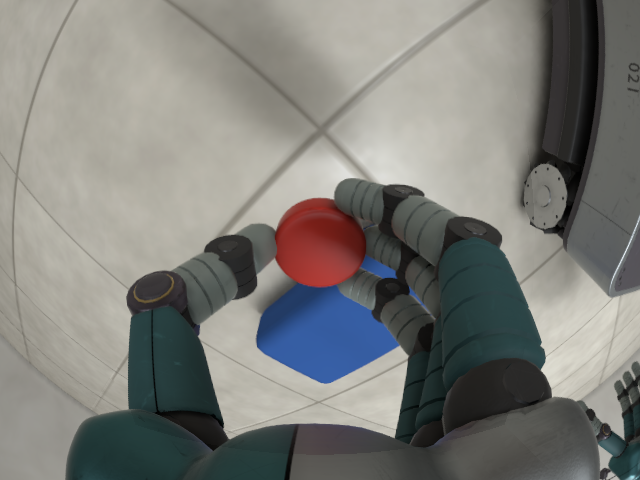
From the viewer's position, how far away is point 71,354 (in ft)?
2.679

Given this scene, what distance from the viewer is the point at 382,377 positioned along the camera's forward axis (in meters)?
0.752

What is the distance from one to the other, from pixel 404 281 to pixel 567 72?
0.479 metres

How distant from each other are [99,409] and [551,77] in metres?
2.612

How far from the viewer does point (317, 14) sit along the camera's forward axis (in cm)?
31.2

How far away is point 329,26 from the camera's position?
1.057 ft

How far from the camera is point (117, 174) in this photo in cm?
43.2

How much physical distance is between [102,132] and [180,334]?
0.526 meters

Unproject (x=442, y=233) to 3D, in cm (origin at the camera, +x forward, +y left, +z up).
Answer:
(11.8, -5.7, 0.3)

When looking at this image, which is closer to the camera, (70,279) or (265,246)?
(265,246)

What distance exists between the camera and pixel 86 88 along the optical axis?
1.101ft

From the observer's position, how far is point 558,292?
1.971ft

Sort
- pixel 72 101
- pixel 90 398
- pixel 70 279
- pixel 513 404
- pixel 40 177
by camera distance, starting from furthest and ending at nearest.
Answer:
pixel 90 398
pixel 70 279
pixel 40 177
pixel 72 101
pixel 513 404

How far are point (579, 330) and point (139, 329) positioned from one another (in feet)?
4.469

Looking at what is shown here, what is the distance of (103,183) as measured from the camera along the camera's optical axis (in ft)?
1.440

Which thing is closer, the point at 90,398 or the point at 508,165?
the point at 508,165

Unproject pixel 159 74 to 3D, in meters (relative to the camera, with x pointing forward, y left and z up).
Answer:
(0.346, 0.270, 0.279)

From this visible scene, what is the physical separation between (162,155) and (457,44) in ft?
1.774

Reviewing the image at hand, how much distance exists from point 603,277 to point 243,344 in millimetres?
780

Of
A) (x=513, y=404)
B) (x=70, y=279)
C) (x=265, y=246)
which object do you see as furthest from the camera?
(x=70, y=279)

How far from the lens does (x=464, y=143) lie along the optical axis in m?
0.410

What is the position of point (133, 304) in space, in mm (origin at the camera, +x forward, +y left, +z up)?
(110, 91, -32)
